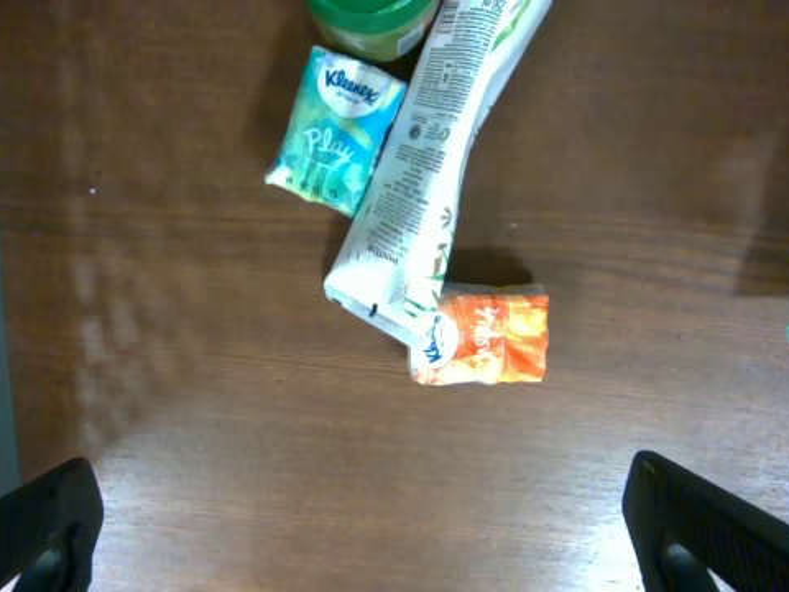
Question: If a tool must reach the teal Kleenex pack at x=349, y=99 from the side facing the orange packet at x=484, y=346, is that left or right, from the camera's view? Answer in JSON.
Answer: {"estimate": "right"}

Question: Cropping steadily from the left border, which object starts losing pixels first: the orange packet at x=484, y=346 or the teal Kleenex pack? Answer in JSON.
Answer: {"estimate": "the teal Kleenex pack"}

